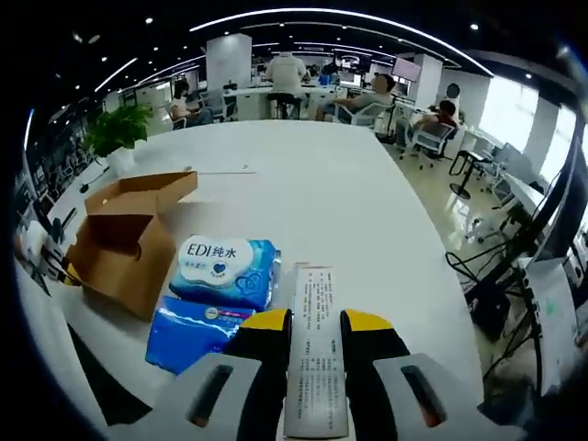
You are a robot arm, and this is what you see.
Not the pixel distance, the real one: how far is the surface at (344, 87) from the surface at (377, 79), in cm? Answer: Approximately 111.5 cm.
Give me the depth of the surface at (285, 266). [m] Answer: Roughly 0.297 m from the viewpoint.
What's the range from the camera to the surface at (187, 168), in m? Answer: It's 0.525 m away.
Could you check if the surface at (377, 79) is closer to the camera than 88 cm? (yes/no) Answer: no
